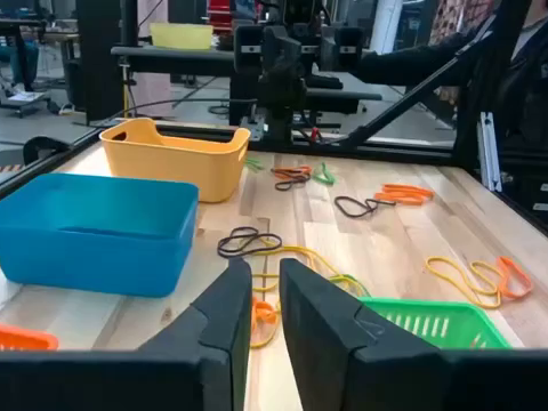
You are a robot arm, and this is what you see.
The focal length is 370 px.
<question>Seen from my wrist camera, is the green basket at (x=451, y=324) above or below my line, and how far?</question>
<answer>Down by 4.4in.</answer>
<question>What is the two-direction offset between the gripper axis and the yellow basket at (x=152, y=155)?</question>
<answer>Left by 4.7in / down by 1.8in.</answer>
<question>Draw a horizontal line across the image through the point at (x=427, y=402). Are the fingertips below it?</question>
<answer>No.</answer>
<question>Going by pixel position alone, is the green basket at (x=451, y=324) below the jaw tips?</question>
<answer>Yes.</answer>
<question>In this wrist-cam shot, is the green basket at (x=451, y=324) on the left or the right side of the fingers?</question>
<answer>Right.</answer>
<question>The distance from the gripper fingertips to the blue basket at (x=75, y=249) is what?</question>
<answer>10.0in.</answer>
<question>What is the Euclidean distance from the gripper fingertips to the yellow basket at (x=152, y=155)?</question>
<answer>16.2in.</answer>
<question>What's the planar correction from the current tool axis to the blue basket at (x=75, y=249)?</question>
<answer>Left by 5.7in / down by 3.4in.</answer>
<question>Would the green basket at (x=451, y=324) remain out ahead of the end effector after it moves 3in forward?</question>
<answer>Yes.</answer>
